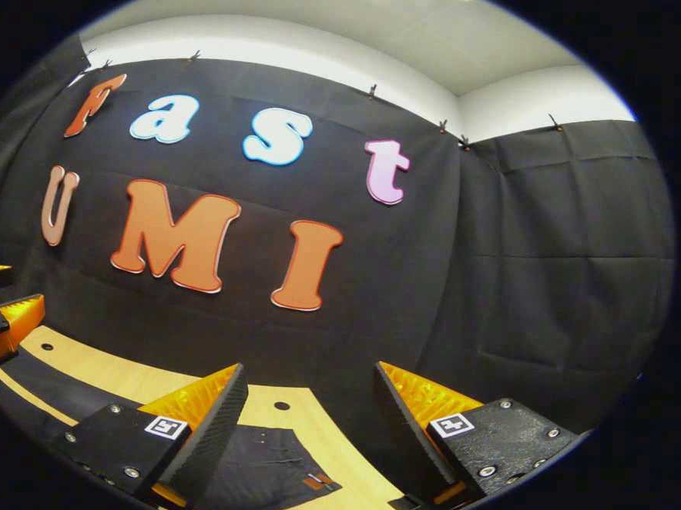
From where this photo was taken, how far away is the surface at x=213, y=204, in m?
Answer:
0.600 m
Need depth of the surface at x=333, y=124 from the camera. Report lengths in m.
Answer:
0.726 m
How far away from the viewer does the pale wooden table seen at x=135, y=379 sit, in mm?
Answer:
474 mm
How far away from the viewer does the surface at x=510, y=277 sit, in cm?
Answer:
69.4 cm
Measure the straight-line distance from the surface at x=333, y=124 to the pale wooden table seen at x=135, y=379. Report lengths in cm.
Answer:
116.8 cm
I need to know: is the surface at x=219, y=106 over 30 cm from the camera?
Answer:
Yes
